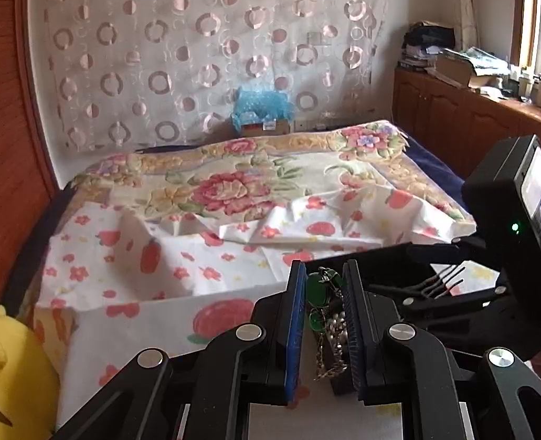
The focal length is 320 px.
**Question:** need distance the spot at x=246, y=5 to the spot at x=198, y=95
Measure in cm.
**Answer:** 63.9

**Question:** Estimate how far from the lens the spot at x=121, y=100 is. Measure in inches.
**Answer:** 70.9

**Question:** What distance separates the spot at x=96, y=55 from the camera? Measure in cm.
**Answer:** 160.5

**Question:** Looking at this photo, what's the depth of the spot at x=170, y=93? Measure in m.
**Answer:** 1.858

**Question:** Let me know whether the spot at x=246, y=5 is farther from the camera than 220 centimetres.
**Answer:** no

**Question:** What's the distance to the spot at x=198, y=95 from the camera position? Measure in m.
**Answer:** 1.910

